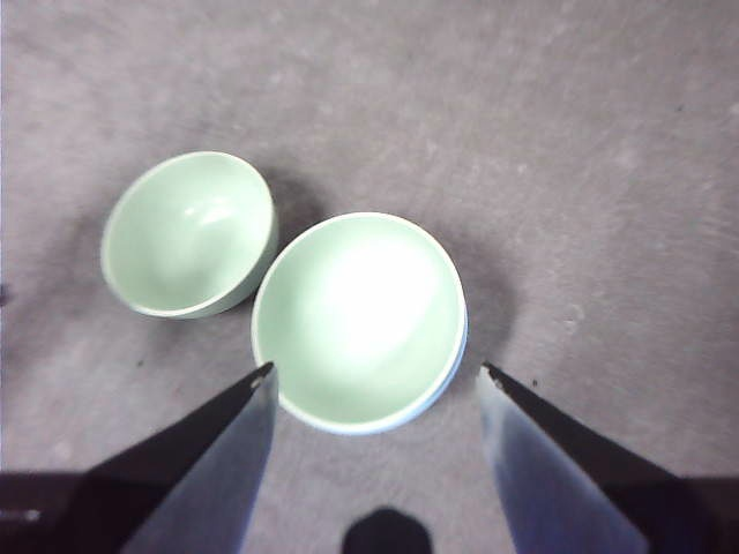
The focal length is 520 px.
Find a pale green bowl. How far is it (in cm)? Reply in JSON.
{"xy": [188, 247], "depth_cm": 43.7}
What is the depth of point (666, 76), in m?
0.41
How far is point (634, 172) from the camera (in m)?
0.39
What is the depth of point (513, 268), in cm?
37.8
